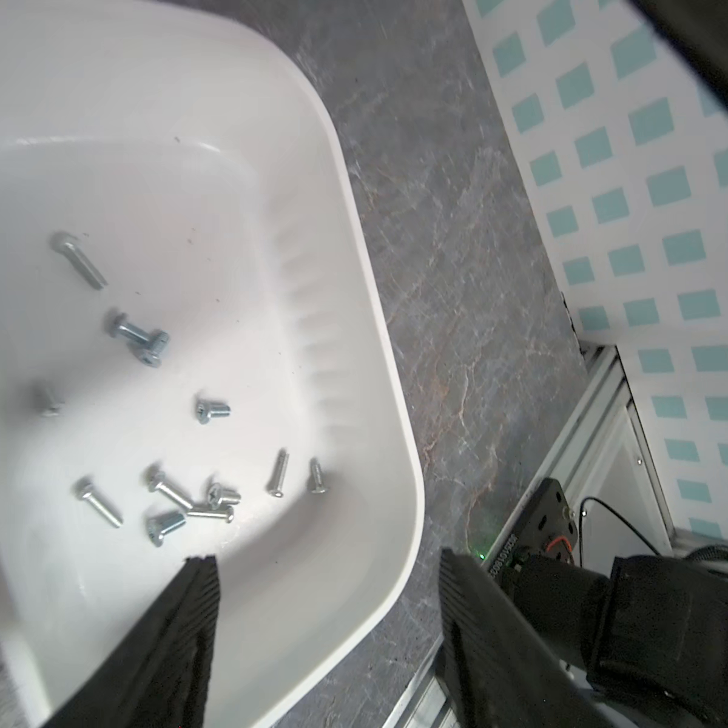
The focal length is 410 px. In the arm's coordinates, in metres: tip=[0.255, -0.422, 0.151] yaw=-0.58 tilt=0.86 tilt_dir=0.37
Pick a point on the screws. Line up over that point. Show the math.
Screws: pixel (168, 491)
Where the gripper would land: (183, 511)
Offset right in the image ≈ -0.007 m
Offset up in the image ≈ 0.009 m
Image right, in the arm's axes = (cos(yaw), sin(yaw)) = (cos(-0.58), sin(-0.58)) = (0.836, -0.548)
Image up, in the arm's axes = (-sin(yaw), cos(yaw)) = (0.548, 0.836)
Move = offset right · image right + offset up · image up = -0.007 · (0.836, -0.548) + 0.009 · (0.548, 0.836) = (-0.001, 0.011) m
Goal = tip + move = (0.255, -0.422) + (-0.001, 0.011) = (0.254, -0.411) m
Distance to move = √((-0.001)² + 0.011²) = 0.011 m
Lined up before the move (within 0.02 m)? 0.011 < 0.02, so yes
